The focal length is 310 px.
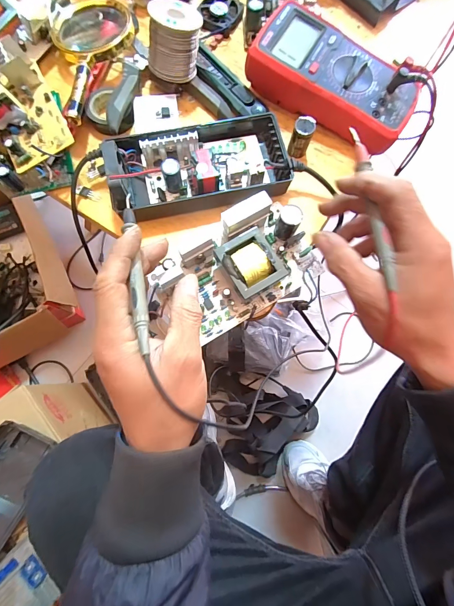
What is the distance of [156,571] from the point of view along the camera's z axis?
0.686 feet

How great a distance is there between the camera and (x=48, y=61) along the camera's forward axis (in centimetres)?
36.7

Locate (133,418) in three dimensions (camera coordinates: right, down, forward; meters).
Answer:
(-0.063, 0.078, 0.215)

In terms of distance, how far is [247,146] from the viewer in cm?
33.6

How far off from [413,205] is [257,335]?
0.548 meters

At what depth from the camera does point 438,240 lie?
8.12 inches

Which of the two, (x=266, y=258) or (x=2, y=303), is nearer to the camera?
(x=266, y=258)

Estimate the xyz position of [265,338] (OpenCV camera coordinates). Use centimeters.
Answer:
(9.0, 8.4, 73.9)

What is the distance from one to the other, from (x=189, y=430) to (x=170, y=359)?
0.180 feet

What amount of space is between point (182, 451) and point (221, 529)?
0.566 ft

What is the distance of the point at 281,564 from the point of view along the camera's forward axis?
336mm

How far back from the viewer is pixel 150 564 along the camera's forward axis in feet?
0.690

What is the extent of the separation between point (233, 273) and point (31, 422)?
1.507 ft

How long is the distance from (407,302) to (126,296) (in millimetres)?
195

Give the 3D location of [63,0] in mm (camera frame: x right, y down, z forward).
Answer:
(-197, -363, 371)

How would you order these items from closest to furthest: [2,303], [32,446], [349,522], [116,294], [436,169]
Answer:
[116,294] < [32,446] < [349,522] < [2,303] < [436,169]

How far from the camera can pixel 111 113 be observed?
31.3 centimetres

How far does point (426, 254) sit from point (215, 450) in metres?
0.556

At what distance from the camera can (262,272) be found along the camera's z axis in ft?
0.921

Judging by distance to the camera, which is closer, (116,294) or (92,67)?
(116,294)

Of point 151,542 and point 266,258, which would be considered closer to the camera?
point 151,542

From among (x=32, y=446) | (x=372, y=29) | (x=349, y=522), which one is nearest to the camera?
(x=372, y=29)

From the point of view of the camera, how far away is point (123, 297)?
0.215 m
